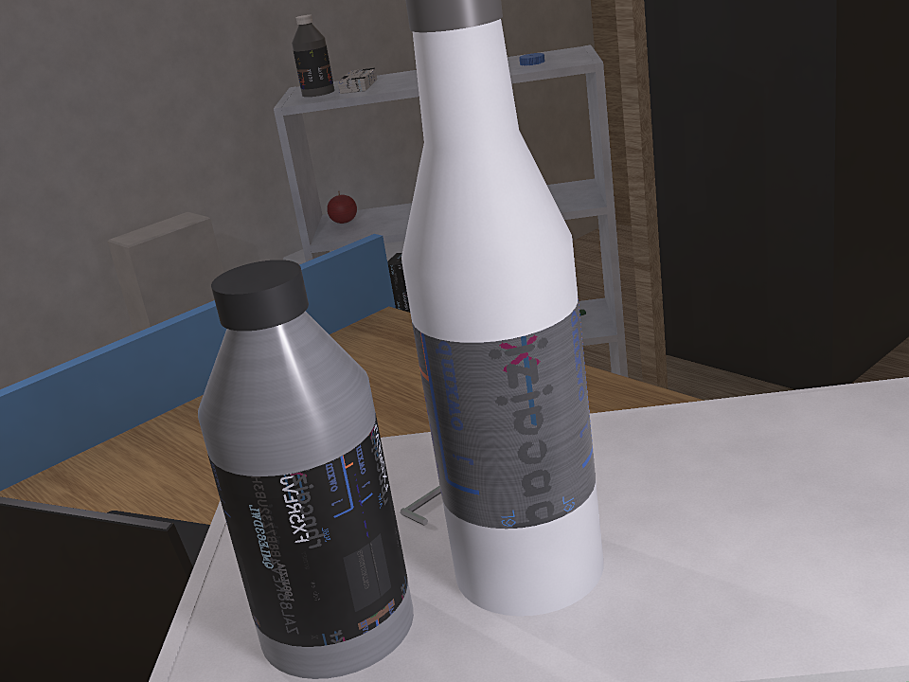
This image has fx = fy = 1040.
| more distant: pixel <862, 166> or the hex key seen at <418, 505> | pixel <862, 166> |
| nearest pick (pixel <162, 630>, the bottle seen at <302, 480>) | the bottle seen at <302, 480> |
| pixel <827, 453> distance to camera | 0.47 meters |
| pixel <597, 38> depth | 4.21 meters |
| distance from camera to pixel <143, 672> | 0.79 meters |
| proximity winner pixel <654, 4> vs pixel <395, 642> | pixel <395, 642> |
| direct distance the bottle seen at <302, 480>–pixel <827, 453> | 0.25 meters |
